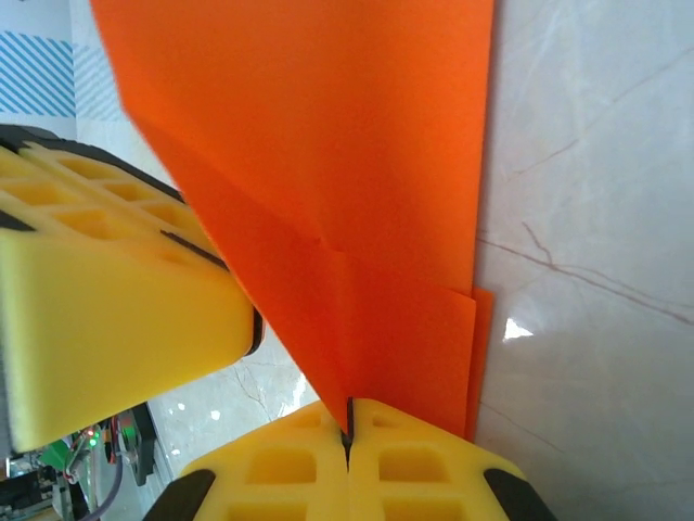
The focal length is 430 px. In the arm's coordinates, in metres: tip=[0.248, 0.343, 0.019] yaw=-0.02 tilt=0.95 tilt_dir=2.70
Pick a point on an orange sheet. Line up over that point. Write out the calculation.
Orange sheet: pixel (380, 97)
Where the gripper would land: (382, 409)
Error right in the picture ≈ 0.010 m
Error up in the picture ≈ 0.066 m
Picture right, in the arm's axes = (cos(yaw), sin(yaw)) = (cos(-0.02), sin(-0.02)) = (1.000, -0.020)
Picture up, in the arm's axes = (-sin(yaw), cos(yaw)) = (0.020, 1.000)
Move = error right · picture right + error up · picture up = 0.010 · (1.000, -0.020) + 0.066 · (0.020, 1.000) = (0.011, 0.066) m
Goal = tip + move = (0.248, 0.343) + (0.011, 0.066) = (0.259, 0.409) m
Length of the move = √(0.011² + 0.066²) = 0.067 m
Lined up to begin with (within 0.02 m)? 0.067 ≥ 0.02, so no
